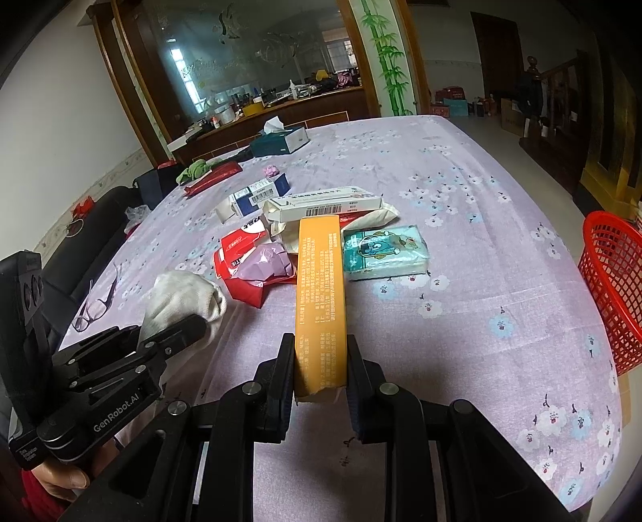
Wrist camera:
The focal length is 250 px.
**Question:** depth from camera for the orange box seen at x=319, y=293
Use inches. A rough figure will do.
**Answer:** Approximately 5 in

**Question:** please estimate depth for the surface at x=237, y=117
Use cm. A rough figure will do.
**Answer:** Approximately 108 cm

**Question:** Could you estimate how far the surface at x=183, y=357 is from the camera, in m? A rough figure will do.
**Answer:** Approximately 0.15 m

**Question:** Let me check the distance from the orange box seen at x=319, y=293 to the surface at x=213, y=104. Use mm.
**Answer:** Approximately 1583 mm

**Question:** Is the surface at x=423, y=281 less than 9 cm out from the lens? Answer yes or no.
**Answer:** No

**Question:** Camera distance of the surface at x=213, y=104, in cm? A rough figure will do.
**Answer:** Approximately 112 cm

